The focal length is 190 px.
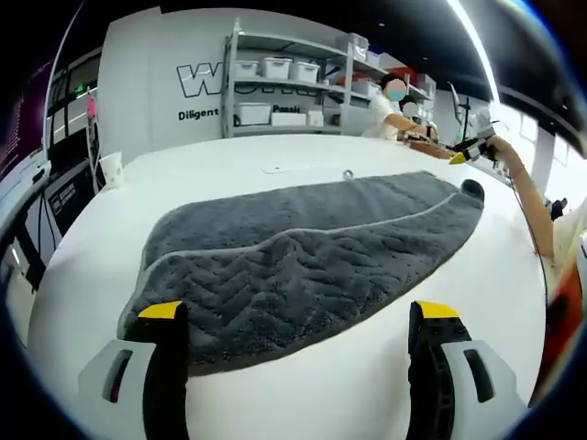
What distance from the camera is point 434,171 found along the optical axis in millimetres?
586

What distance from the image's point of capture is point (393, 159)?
640mm

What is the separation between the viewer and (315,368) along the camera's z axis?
94mm

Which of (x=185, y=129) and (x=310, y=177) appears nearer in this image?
(x=310, y=177)

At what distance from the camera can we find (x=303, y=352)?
104 mm

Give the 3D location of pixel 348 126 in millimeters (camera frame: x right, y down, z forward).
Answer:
(464, -855, 1602)

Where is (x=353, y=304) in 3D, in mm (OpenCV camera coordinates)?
(41, 62, 129)

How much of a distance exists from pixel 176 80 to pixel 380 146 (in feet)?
7.709

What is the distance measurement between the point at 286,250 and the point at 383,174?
14.96 inches

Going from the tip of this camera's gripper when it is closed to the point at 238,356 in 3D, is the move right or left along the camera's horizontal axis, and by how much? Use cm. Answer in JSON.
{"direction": "left", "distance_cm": 3.2}

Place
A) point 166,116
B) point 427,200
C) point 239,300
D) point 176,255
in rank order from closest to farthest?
point 239,300
point 176,255
point 427,200
point 166,116

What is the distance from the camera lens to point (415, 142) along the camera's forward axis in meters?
1.125

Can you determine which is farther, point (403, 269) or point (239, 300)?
point (403, 269)

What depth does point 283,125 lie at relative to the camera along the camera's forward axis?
216.3 centimetres

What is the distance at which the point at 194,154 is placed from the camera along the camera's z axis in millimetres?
550

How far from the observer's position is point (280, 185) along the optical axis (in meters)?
0.331

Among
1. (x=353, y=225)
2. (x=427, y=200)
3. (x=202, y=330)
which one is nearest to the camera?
(x=202, y=330)

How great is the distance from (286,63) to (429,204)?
2.091m

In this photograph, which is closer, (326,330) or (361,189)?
(326,330)

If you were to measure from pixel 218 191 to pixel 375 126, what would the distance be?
136.1cm

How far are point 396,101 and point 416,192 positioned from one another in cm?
144.1

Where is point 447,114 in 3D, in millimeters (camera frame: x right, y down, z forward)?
(3880, -2751, 3350)

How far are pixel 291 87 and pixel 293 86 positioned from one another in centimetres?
7.9

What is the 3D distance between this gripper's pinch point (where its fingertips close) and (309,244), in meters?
0.066

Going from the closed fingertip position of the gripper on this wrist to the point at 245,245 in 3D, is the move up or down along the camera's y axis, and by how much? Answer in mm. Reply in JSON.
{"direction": "up", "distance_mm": 27}

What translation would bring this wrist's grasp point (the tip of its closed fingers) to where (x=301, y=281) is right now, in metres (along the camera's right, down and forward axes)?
(0.006, -0.003, 0.022)

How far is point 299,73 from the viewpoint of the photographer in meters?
1.727
